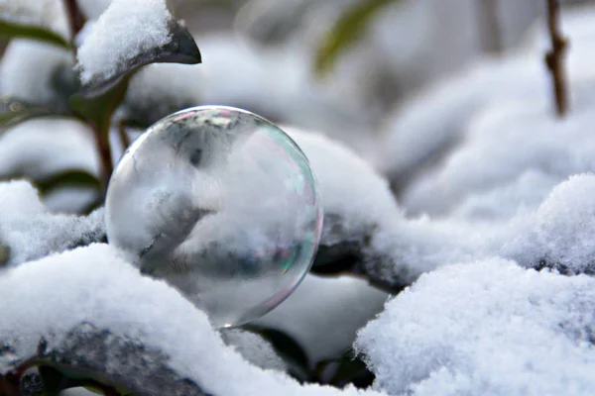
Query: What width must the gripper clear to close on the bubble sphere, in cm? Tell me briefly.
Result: I'd say 4.2cm.
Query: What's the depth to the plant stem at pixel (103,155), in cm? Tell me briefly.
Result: About 25.0cm from the camera.
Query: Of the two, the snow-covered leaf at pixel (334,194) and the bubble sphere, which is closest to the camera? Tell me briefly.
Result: The bubble sphere is closest.
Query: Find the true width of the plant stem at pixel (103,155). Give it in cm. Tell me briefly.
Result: Close to 0.3cm.
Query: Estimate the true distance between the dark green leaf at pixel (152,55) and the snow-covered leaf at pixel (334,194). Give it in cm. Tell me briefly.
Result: Roughly 6.0cm in a straight line.
